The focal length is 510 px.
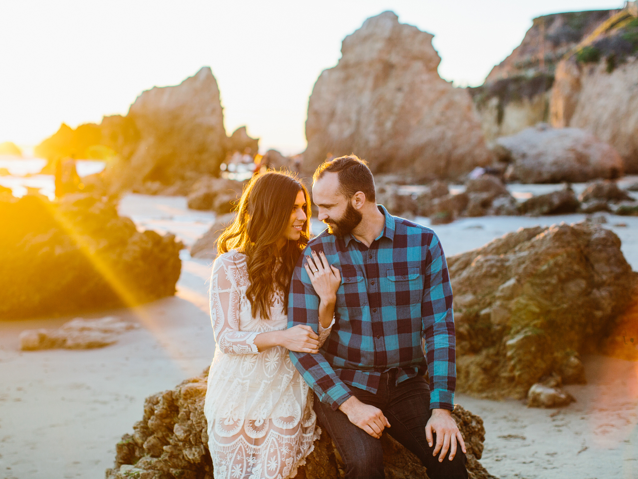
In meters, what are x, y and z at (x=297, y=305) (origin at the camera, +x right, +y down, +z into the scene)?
(-0.11, 0.33, 2.60)

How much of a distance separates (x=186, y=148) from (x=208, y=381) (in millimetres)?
28162

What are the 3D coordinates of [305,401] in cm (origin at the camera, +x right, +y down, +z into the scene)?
(-7, 81, 258)

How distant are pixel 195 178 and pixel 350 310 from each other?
1003 inches

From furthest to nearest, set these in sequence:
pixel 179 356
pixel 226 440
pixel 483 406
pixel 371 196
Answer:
pixel 179 356 > pixel 483 406 > pixel 371 196 > pixel 226 440

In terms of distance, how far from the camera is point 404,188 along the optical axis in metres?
23.7

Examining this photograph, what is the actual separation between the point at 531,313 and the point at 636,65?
26948 mm

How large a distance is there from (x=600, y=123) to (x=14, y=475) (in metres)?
30.3

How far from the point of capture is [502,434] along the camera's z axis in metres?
3.83

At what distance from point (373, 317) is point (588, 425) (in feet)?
7.20

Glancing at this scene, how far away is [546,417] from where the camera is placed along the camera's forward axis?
3963mm

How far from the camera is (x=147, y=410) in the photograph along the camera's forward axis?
10.5ft

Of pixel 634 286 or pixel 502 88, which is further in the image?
pixel 502 88

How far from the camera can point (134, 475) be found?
2.79m

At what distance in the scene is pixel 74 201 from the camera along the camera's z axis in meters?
7.70

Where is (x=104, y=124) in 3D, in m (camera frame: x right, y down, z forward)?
(-12.80, -6.89, 30.79)

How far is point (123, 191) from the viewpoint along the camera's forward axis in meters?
27.2

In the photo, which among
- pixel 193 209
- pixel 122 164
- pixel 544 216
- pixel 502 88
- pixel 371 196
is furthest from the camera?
pixel 502 88

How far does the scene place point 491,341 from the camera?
465 centimetres

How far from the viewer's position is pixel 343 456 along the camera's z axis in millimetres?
2396

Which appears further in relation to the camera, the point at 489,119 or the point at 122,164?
the point at 489,119

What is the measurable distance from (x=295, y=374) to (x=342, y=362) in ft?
0.82

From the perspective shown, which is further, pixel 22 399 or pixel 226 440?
pixel 22 399
